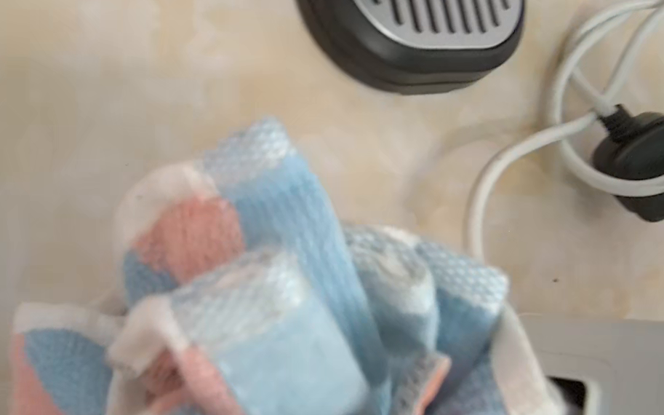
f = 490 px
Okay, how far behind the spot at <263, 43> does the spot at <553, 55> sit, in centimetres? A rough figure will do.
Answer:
8
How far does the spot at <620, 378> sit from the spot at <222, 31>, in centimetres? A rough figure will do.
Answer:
17
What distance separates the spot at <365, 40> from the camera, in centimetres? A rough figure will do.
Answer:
19
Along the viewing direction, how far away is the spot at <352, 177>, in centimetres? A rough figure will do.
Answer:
20
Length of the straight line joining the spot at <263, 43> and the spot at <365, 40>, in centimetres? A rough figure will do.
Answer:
4
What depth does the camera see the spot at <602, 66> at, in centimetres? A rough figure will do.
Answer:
30
